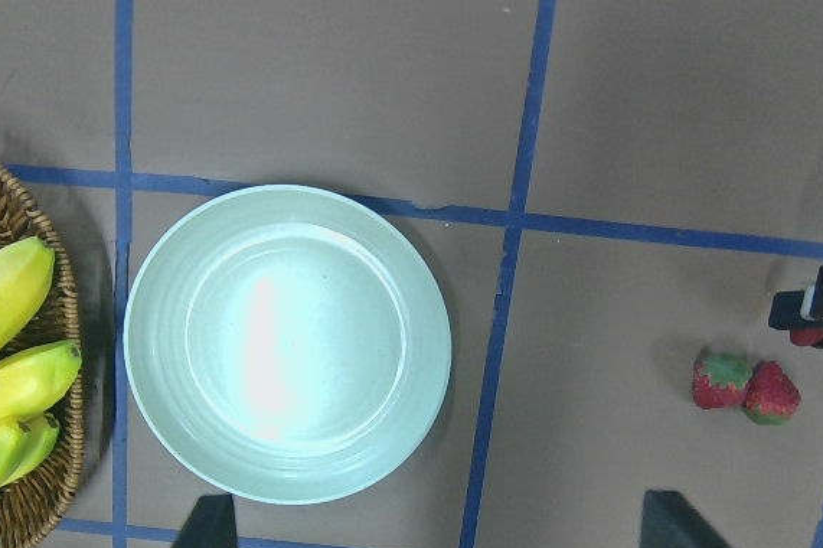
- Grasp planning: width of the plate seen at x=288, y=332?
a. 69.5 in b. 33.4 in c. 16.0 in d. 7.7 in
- d
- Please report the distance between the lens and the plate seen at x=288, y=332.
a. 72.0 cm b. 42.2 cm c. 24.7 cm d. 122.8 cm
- b
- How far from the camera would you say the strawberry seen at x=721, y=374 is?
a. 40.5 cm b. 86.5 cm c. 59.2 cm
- a
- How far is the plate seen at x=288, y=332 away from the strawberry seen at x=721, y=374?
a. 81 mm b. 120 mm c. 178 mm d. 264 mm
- d
